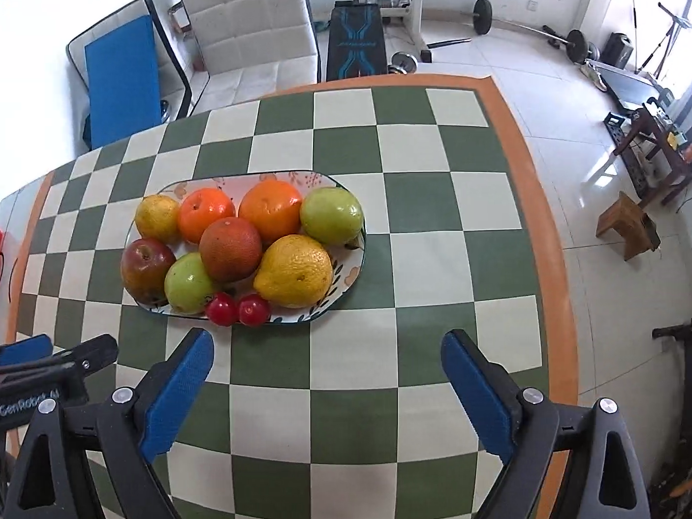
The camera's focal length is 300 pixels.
### After mirroring the image left-to-right, which would appear higher, the red fruit at (253,309) or the green fruit at (332,216)?
the green fruit

### If you could just squeeze the red fruit at (253,309) through an opening, would the green fruit at (332,216) make it through that same opening?
no

### When carrying the green fruit at (332,216) past obstacles, does the arm need more clearance than with the red fruit at (253,309)?
yes

### In normalised coordinates running from -1 at the right edge to +1 at the left edge, is the dark red apple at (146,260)'s horizontal coordinate positive or negative?
positive

### Poking the red fruit at (253,309) so it drifts away from the dark red apple: right or left side, as the camera sees it?
left

